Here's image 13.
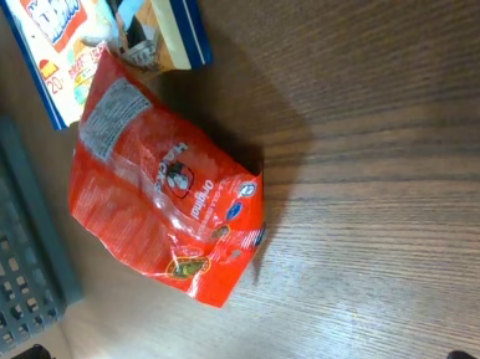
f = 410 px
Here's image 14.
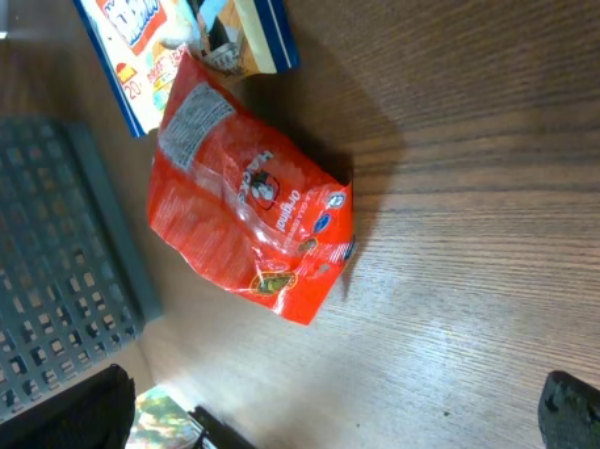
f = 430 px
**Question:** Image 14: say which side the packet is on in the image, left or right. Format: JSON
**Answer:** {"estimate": "left"}

